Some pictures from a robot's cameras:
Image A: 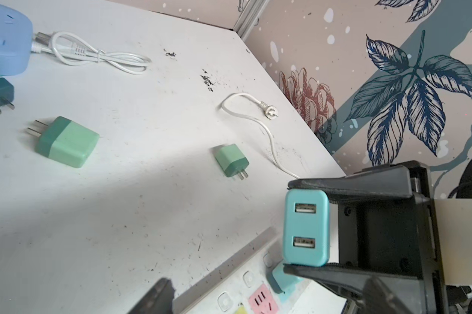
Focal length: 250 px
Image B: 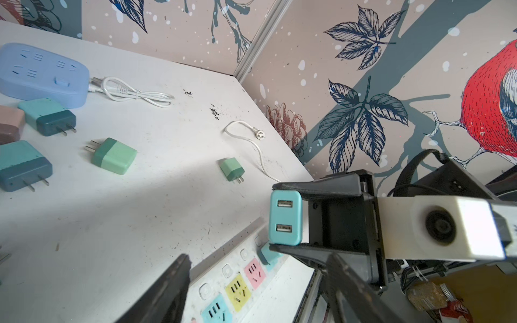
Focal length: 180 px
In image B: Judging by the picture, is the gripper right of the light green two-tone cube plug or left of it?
Right.
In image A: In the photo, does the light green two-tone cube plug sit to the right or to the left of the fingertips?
Left.
